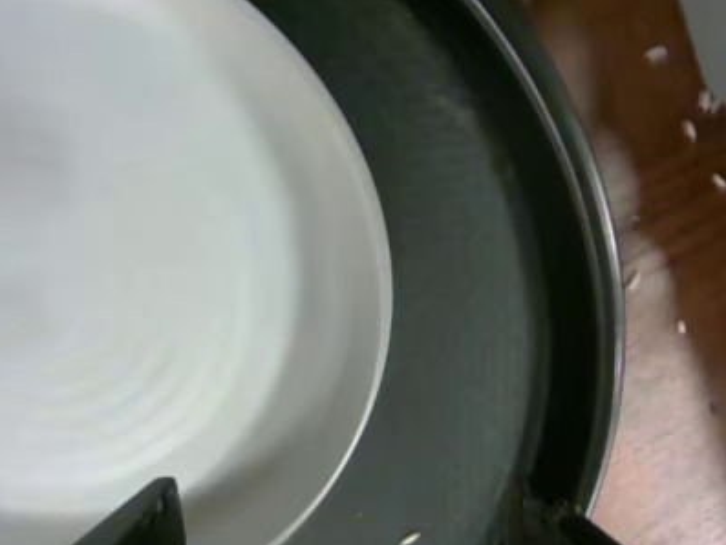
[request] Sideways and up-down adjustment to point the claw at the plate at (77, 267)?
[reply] Left 3.0 inches, then up 0.2 inches
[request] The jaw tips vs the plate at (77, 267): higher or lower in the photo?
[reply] Lower
